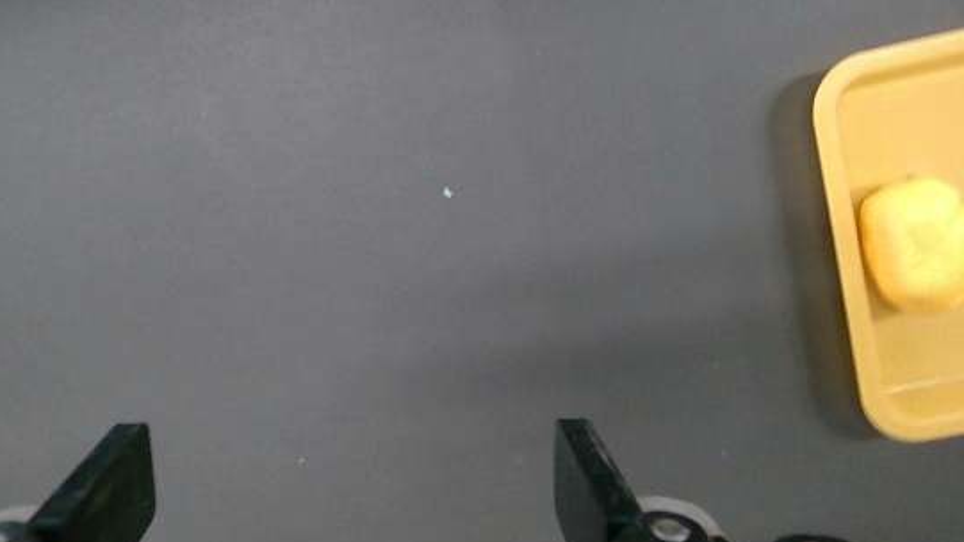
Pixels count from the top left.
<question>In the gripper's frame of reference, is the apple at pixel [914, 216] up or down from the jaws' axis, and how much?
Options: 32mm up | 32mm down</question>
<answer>32mm up</answer>
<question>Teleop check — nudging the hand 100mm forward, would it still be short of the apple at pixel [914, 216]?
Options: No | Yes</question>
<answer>Yes</answer>
